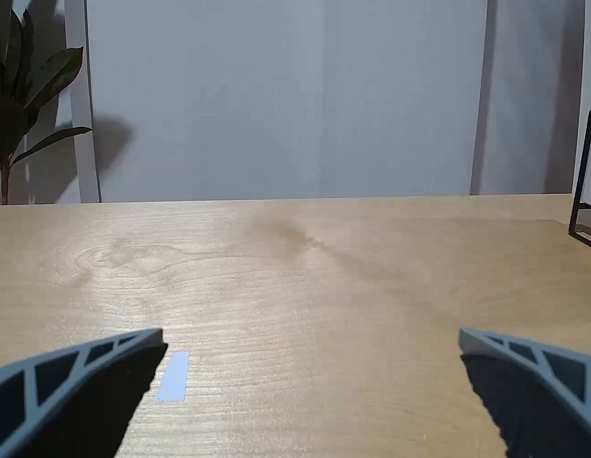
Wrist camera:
> between the spot at <54, 306> and the spot at <237, 46> which is further from camera
A) the spot at <237, 46> B) the spot at <54, 306>
A) the spot at <237, 46>
> Depth estimate for the spot at <30, 295>, please.
A) 68 cm B) 33 cm
B) 33 cm
> Does the spot at <400, 112> fall at a range of less than 77 cm from the camera?
A) No B) Yes
A) No
